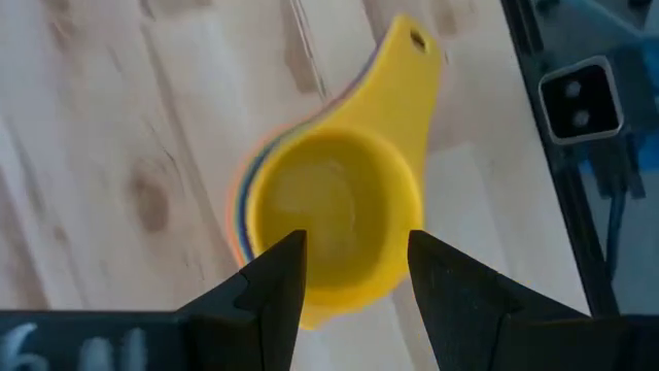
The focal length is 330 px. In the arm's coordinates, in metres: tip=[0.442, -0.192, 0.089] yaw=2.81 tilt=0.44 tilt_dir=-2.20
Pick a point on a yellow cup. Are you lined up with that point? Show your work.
Yellow cup: pixel (330, 210)
Spot straight below the gripper: (343, 237)
Offset right in the image ≈ -0.005 m
Offset up in the image ≈ 0.012 m
Image right, in the arm's axes = (cos(yaw), sin(yaw)) = (cos(2.81), sin(2.81)) = (-0.946, 0.326)
Image up, in the arm's axes = (-sin(yaw), cos(yaw)) = (-0.326, -0.946)
Move = offset right × image right + offset up × image up = -0.005 × (-0.946, 0.326) + 0.012 × (-0.326, -0.946) = (0.001, -0.013) m
New position = tip + move = (0.442, -0.192) + (0.001, -0.013) = (0.443, -0.205) m
Length of the move = √(0.001² + (-0.013)²) = 0.013 m
Lined up (within 0.02 m)? 0.013 < 0.02, so yes
